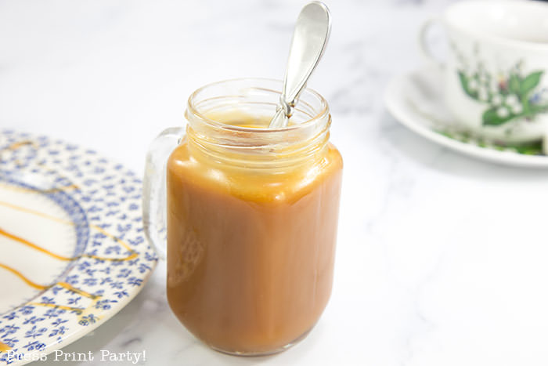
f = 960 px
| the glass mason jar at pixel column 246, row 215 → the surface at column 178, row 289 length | 6.6 centimeters |
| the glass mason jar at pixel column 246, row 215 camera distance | 44.2 centimeters |
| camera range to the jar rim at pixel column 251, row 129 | 43.8 centimeters |
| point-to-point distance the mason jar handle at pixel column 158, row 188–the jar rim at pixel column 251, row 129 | 9.5 centimeters |
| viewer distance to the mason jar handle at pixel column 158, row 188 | 51.3 centimeters |
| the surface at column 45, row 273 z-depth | 52.3 centimeters |
